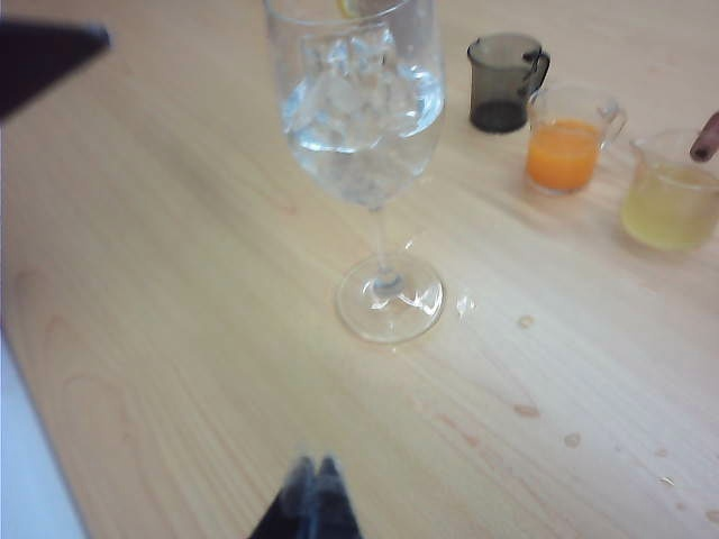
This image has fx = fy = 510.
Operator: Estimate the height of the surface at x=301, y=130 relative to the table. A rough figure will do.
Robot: 16 centimeters
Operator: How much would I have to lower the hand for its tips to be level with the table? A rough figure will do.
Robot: 18 centimeters
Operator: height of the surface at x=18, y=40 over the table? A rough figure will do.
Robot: 17 centimeters
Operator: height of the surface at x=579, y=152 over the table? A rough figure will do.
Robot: 4 centimeters
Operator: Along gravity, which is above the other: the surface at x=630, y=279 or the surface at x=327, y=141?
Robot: the surface at x=327, y=141
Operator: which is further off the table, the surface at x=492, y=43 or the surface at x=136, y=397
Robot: the surface at x=492, y=43
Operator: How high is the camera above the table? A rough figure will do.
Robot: 28 centimeters
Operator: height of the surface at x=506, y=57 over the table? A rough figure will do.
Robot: 5 centimeters
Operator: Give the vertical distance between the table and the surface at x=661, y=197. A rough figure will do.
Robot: 4 centimeters
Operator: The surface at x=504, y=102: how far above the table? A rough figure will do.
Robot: 3 centimeters
